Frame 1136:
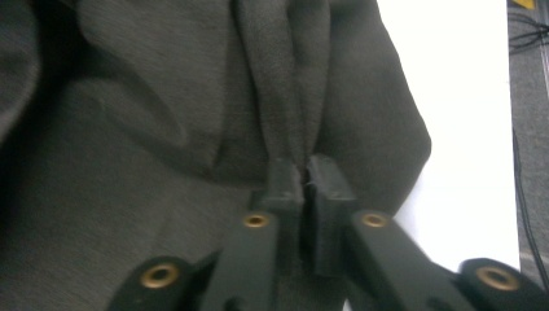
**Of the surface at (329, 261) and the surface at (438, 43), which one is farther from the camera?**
the surface at (438, 43)

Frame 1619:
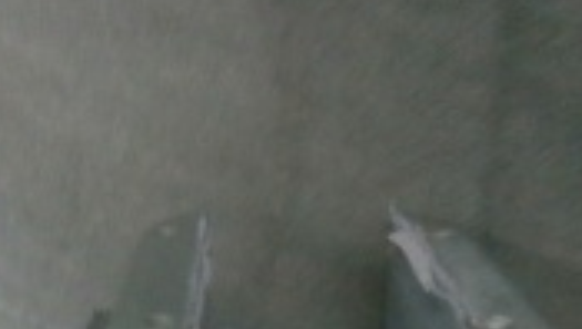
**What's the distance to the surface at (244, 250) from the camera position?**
4.8 in

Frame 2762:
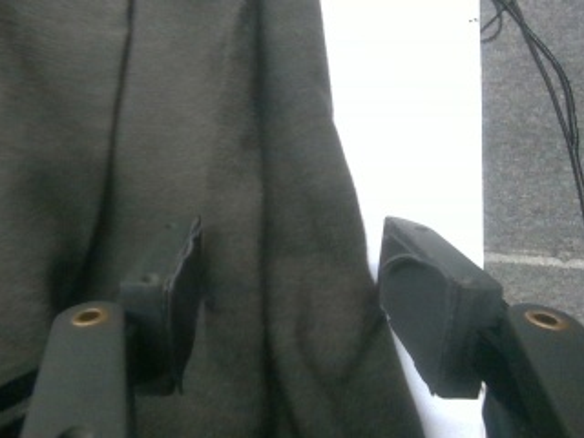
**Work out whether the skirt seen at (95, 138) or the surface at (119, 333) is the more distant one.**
the skirt seen at (95, 138)

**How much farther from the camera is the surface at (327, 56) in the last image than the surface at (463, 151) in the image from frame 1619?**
1.3 in

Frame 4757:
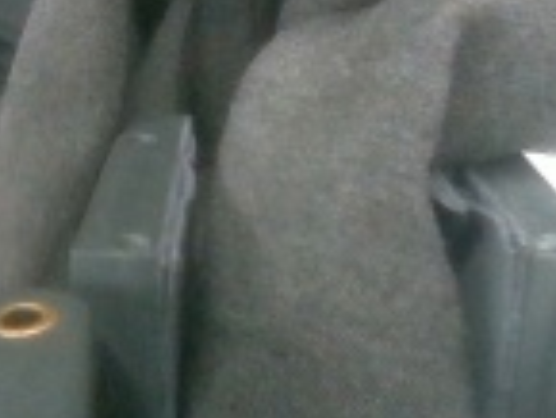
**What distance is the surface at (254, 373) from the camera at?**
3.3 in

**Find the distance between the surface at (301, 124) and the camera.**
3.5 in

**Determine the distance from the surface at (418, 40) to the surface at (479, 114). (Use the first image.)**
2.8 in

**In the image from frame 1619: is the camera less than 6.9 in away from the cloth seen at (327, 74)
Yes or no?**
yes

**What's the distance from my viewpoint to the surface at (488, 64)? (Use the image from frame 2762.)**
33.8 in

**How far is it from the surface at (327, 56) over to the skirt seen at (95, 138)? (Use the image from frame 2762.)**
3.6 in

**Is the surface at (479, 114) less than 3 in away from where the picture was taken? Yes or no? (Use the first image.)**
no

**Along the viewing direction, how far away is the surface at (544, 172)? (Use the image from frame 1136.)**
31.3 in

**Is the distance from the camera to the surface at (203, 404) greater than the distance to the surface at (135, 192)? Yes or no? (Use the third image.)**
no

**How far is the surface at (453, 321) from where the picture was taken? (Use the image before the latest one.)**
2.9 in

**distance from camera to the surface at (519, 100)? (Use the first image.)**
35.2 in

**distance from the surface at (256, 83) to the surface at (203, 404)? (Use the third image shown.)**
4.4 in

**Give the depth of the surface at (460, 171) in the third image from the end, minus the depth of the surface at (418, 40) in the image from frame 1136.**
-4.1 in

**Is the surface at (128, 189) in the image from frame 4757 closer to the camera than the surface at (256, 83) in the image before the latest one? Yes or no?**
yes

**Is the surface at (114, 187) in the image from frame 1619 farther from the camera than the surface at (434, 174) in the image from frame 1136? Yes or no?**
no

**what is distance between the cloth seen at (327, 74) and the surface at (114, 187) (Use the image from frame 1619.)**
1.7 in

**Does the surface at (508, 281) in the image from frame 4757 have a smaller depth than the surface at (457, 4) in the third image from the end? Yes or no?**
yes

